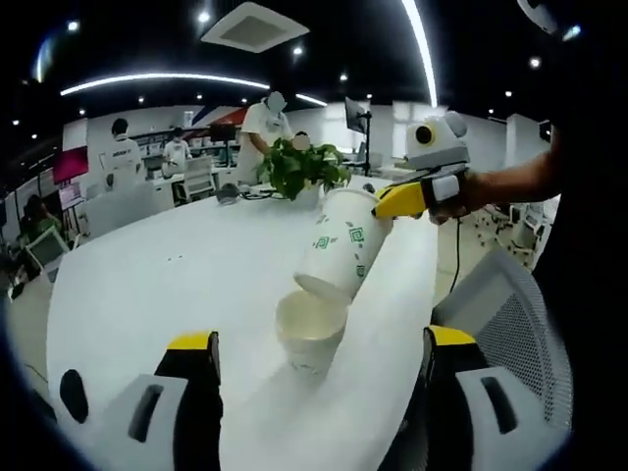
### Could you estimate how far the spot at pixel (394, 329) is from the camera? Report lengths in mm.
~304 millimeters

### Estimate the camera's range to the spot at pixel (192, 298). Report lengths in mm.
~348 millimeters

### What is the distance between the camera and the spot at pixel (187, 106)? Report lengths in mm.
~3951 millimeters

